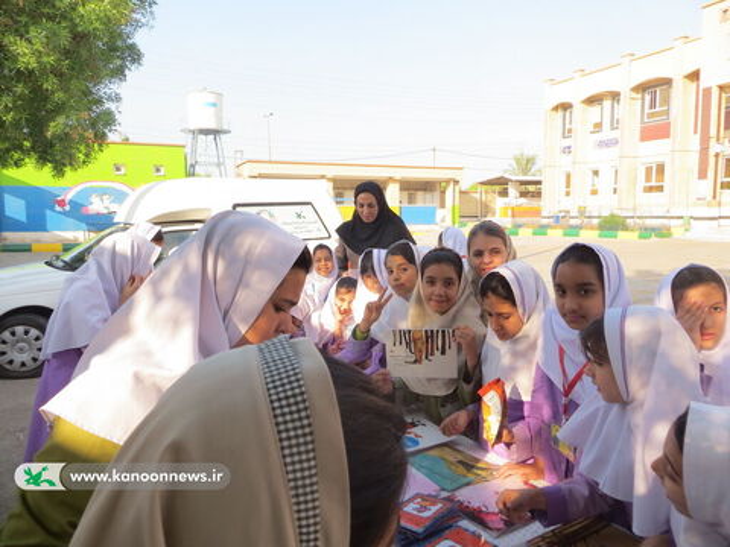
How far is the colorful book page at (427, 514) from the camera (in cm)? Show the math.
Endpoints: (399, 513), (454, 513)
Physical size ≈ 16.6 cm
Size in pixels = 454 - 399 = 55 px
Focal length ≈ 550 px
Distance from the camera = focal length * physical size / size in pixels = 550 * 16.6 / 55 = 166.0 cm
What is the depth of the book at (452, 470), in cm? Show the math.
Endpoints: (410, 457), (494, 471)
Physical size ≈ 32.3 cm
Size in pixels = sqrt((494 - 410)^2 + (471 - 457)^2) = 85 px
Distance from the camera = focal length * physical size / size in pixels = 550 * 32.3 / 85 = 209.0 cm
